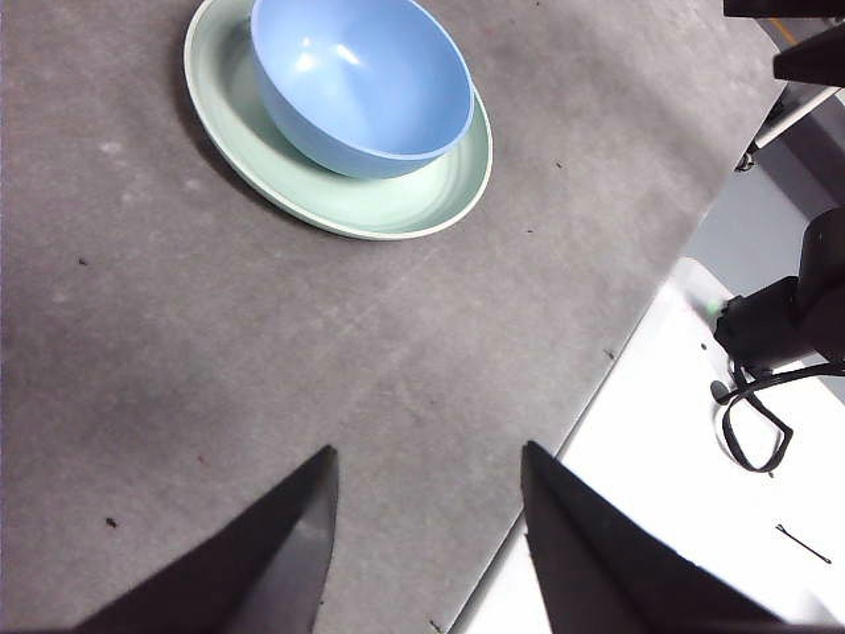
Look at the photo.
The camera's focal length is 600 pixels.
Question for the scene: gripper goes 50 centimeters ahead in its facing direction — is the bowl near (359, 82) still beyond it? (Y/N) N
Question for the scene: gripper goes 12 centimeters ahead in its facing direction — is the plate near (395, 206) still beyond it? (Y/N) Y
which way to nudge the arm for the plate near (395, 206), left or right left
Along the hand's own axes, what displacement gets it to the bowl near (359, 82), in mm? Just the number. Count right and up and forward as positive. [-51, 78, 337]
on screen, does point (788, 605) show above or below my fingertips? below
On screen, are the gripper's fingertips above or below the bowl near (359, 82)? below
